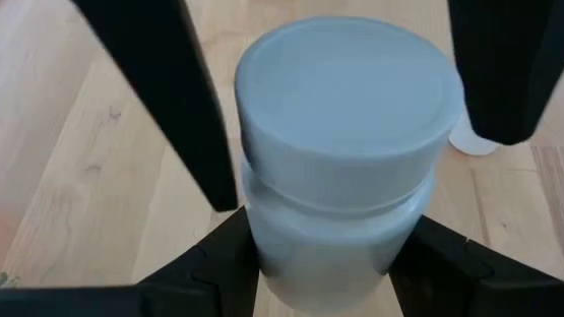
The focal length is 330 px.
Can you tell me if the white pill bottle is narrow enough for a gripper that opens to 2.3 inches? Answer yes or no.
Yes.

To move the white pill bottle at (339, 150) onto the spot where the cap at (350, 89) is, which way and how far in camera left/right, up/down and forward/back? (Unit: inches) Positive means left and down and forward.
-0.1, -0.4, +0.3

